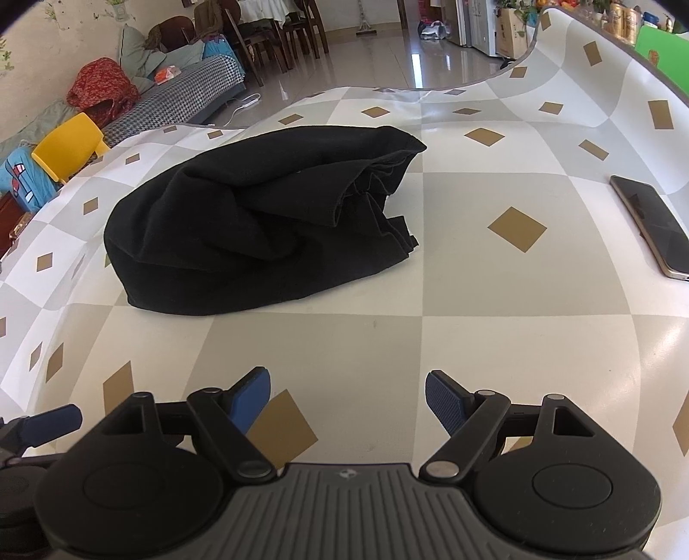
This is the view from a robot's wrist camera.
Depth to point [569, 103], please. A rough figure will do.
16 inches.
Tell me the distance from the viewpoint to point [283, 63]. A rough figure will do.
83 inches.
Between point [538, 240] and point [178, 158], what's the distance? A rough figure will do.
33 inches.
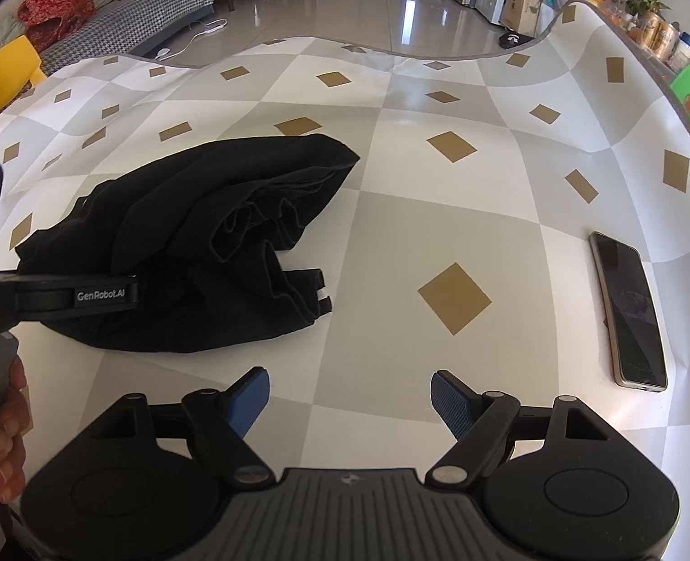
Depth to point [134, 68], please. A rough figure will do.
24 inches.
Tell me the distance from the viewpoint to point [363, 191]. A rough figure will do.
12 inches.
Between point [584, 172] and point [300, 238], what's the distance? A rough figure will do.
14 inches.
